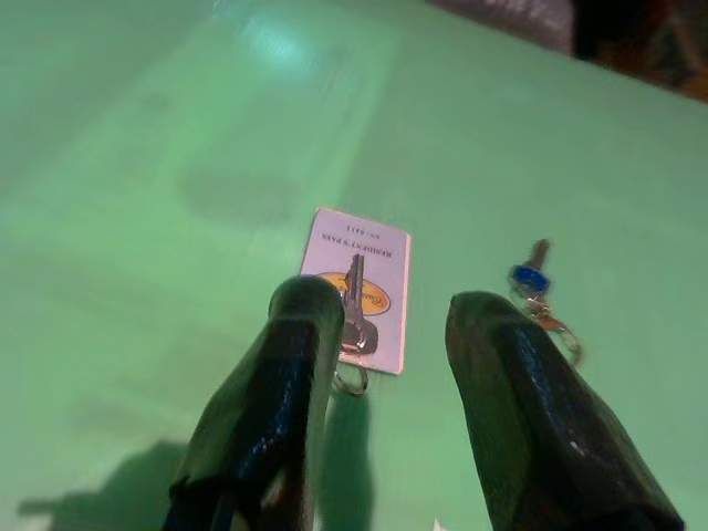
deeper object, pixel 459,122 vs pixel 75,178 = Pixel 459,122.
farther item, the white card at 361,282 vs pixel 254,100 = Pixel 254,100.
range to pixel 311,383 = 0.07 metres.
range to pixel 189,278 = 0.19 metres.
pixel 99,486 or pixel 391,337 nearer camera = Pixel 99,486.
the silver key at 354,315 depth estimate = 0.20 metres.
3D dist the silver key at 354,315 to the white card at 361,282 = 0.02 metres.
